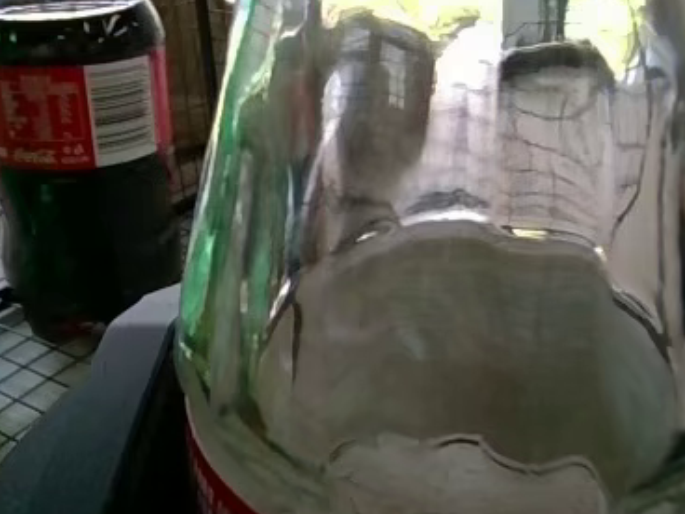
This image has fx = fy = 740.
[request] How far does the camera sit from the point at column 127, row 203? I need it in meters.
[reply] 0.247 metres
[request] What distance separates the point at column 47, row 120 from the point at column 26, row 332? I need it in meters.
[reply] 0.089 metres
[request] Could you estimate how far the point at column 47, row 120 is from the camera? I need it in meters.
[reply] 0.230 metres
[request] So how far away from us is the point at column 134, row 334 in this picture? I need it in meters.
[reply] 0.076 metres
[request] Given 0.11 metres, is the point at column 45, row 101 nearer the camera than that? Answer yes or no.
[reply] no
